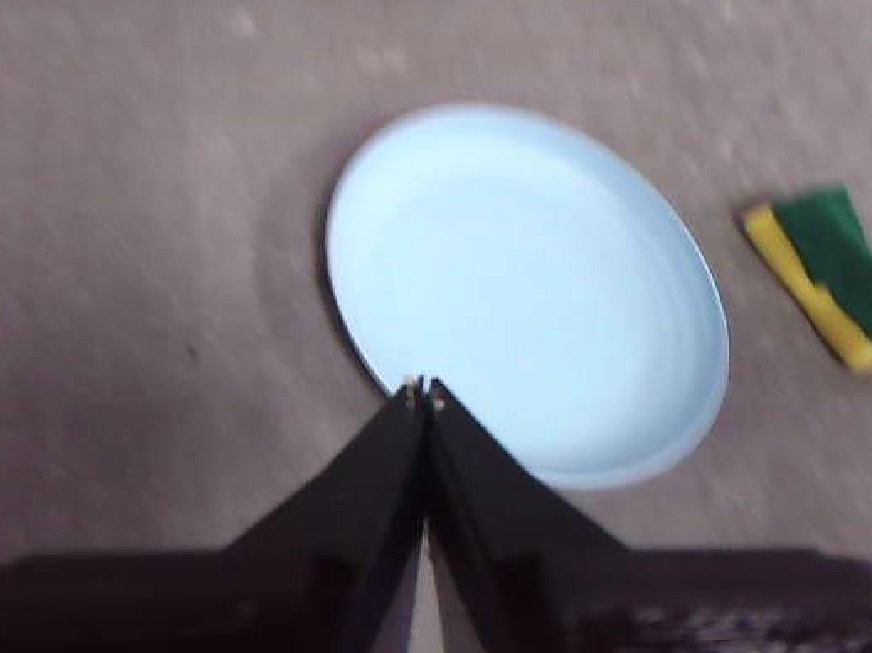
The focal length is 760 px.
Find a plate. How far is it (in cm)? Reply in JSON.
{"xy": [509, 265], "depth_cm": 37.8}
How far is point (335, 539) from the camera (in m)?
0.081
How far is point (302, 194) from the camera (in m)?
0.367
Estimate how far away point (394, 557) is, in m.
0.095
